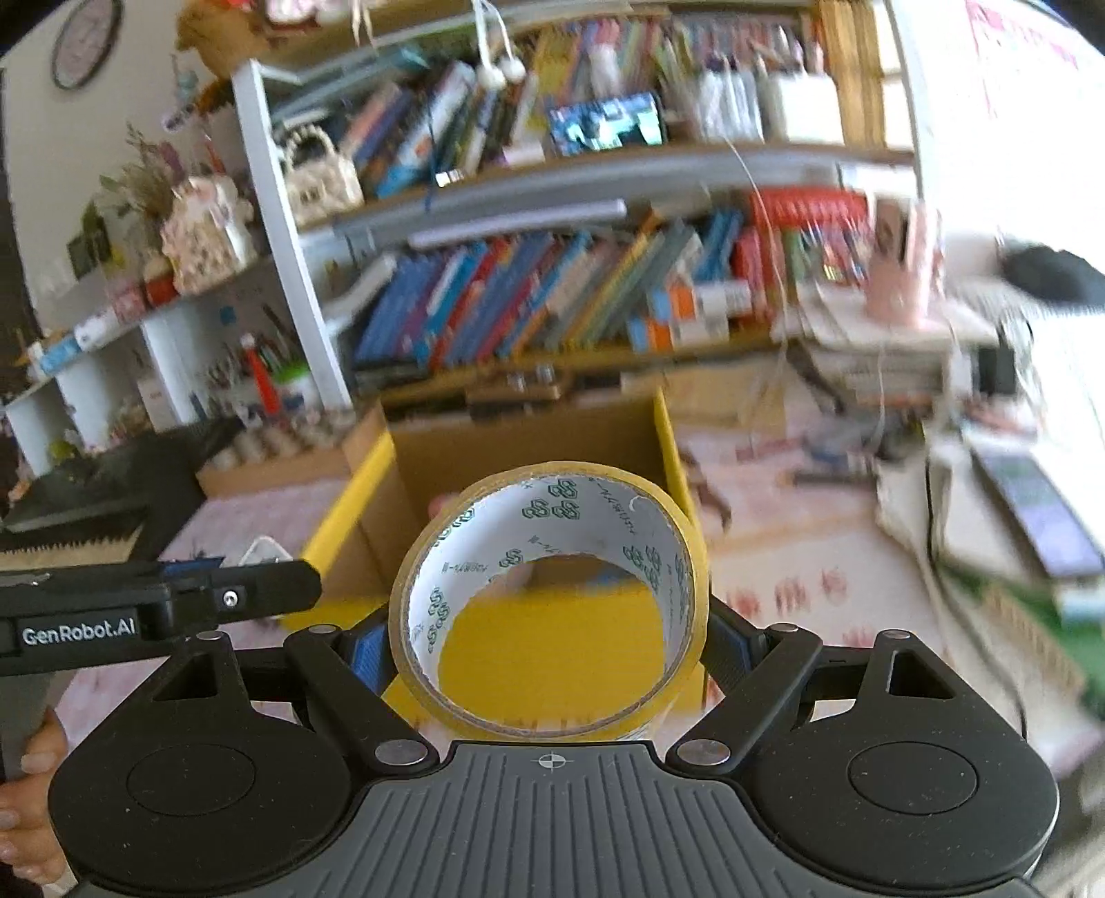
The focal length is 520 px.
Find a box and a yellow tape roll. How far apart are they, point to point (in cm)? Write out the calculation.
Box: at (343, 459), depth ≈ 61.8 cm
Yellow tape roll: at (519, 516), depth ≈ 14.1 cm
Gap in the image plane ≈ 26.2 cm
Depth gap = 61.8 − 14.1 = 47.7 cm
Total distance = √(gap in the image plane² + depth gap²) = √(26.2² + 47.7²) = 54.4 cm
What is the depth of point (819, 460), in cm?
46.9
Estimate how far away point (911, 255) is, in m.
0.455
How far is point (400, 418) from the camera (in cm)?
76.8
